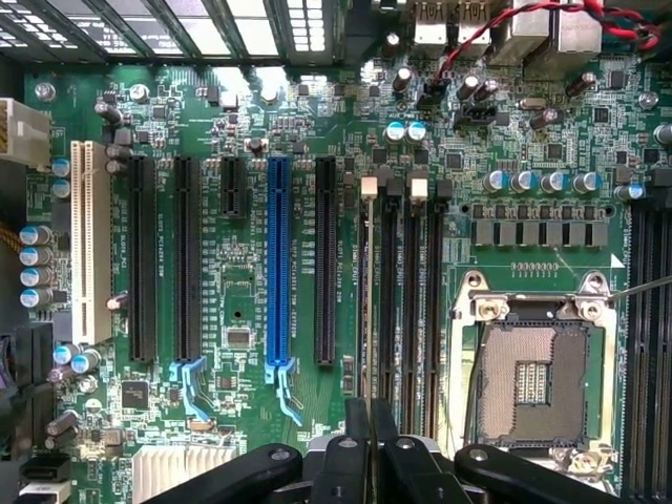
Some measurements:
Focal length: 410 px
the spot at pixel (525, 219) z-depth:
18.7cm.
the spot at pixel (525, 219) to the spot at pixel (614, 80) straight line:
7.4cm.
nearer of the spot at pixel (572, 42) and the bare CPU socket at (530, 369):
The spot at pixel (572, 42).
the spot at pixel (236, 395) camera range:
18.9cm.
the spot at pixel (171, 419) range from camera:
19.0cm.
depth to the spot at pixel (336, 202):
18.6cm.
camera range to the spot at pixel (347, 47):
18.2cm.
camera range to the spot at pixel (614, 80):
18.4cm.
